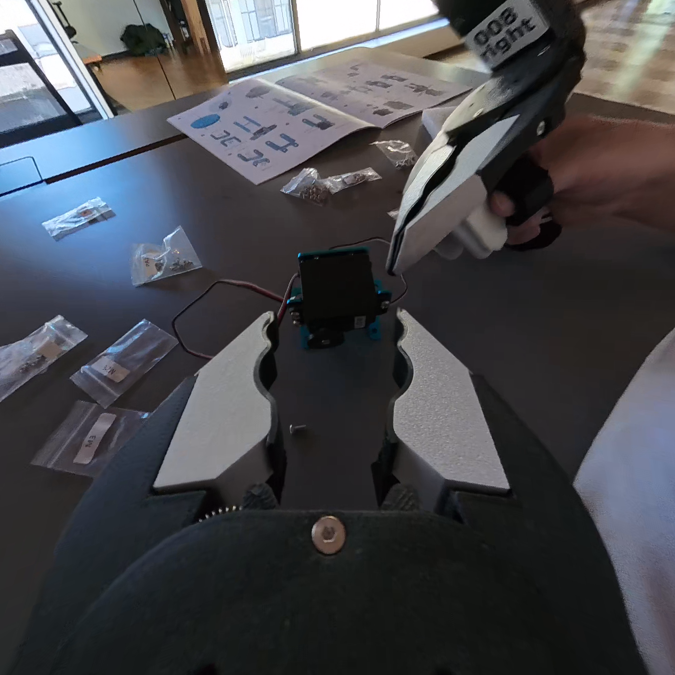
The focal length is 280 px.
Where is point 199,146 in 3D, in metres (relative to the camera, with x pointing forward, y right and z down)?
(0.397, -0.194, -0.268)

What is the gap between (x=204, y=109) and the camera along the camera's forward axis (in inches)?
18.28

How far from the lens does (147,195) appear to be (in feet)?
1.08

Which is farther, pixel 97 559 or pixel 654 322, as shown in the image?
pixel 654 322

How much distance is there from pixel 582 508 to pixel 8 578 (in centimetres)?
23.9

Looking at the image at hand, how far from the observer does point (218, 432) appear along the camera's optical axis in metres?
0.07

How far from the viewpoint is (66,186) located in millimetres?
352

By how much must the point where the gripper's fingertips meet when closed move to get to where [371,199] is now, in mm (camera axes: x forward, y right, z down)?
(150, 37, -133)

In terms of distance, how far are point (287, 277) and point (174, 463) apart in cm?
19.7

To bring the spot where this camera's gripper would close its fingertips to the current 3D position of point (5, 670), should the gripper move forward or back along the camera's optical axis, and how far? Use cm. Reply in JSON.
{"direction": "back", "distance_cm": 3.3}

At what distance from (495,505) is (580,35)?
0.26 metres

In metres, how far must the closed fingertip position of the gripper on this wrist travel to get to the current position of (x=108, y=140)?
0.52

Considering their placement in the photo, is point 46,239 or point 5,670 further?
point 46,239

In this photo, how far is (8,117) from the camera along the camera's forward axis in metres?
1.52

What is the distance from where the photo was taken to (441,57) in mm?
3737

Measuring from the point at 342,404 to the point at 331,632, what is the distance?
0.14 metres

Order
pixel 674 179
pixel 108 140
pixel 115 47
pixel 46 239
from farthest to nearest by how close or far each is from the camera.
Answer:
pixel 115 47 → pixel 108 140 → pixel 46 239 → pixel 674 179

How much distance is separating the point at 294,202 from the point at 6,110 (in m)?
2.34

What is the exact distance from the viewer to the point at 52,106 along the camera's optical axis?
5.191 ft

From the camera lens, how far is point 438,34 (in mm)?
3615

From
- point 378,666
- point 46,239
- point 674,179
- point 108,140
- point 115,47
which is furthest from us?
point 115,47

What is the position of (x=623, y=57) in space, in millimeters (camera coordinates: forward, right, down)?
(3121, 3148, -3086)

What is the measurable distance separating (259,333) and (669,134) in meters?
0.27

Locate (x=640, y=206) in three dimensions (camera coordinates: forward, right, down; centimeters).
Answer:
(19.8, 21.1, -9.1)

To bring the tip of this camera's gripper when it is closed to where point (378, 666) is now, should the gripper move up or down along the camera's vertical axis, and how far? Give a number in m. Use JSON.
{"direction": "down", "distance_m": 0.058}

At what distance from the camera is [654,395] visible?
0.508 ft

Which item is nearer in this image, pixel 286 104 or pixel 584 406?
pixel 584 406
